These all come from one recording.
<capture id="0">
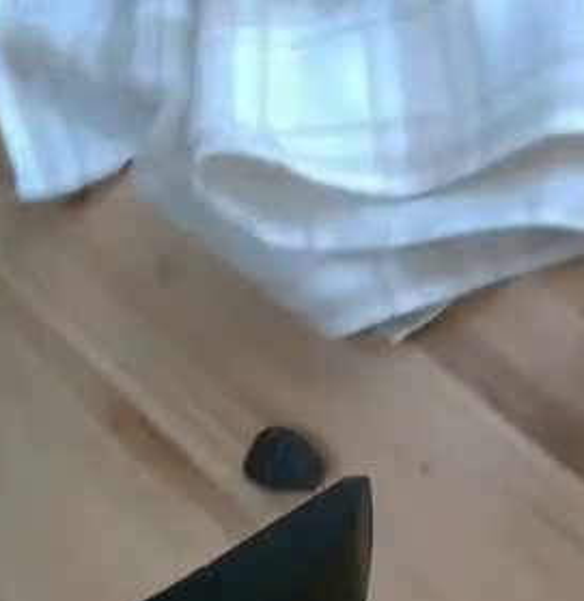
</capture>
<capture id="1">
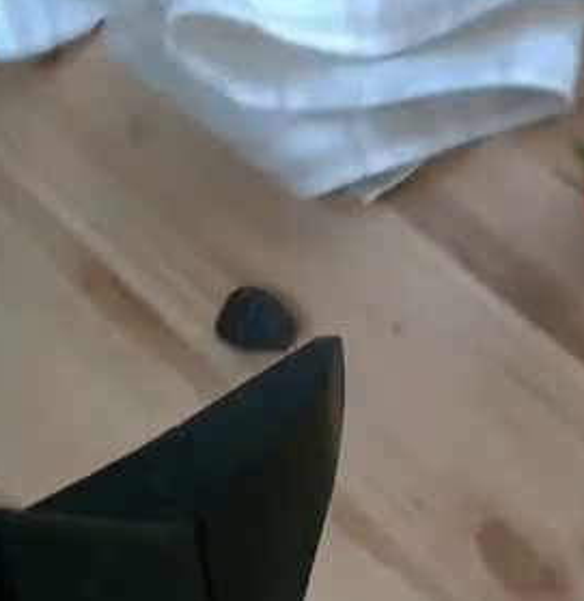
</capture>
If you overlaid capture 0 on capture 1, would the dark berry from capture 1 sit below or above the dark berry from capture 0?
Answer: Above.
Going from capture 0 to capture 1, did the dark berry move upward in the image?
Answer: Yes.
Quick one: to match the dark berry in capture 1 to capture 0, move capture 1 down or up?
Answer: Down.
